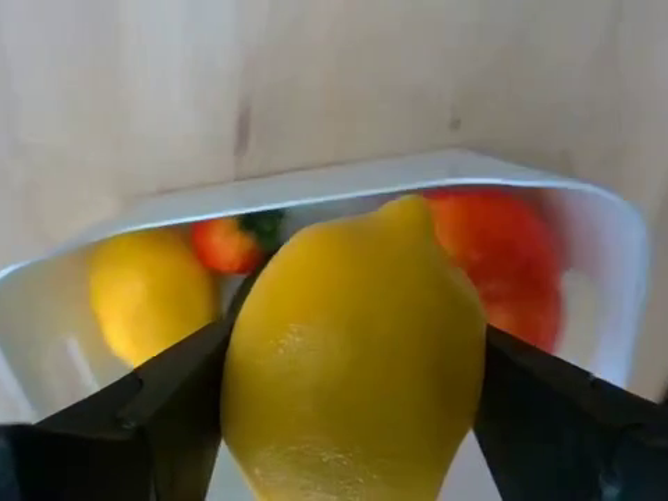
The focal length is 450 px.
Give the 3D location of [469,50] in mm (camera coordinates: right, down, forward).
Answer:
(53, -79, 183)

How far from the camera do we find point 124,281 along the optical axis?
6.19 inches

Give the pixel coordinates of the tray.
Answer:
[603, 238]

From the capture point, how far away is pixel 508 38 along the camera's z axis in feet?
0.597

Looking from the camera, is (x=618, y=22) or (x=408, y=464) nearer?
(x=408, y=464)

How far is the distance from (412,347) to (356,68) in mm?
137

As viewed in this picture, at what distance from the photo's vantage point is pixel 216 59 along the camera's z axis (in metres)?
0.177

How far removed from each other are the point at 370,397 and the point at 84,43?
17.8 centimetres

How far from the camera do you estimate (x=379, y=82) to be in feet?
0.609

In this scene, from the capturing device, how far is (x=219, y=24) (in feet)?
0.564

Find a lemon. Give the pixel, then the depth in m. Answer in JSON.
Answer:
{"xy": [352, 369], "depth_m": 0.077}

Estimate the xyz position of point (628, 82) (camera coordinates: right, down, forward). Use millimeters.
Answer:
(118, -68, 193)

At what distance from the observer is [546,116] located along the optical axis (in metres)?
0.196

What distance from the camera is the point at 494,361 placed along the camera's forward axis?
0.085 m

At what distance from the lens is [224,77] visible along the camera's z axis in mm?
180

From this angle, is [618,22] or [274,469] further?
[618,22]

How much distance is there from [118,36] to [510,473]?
19.1 cm

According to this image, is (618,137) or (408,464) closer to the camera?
(408,464)
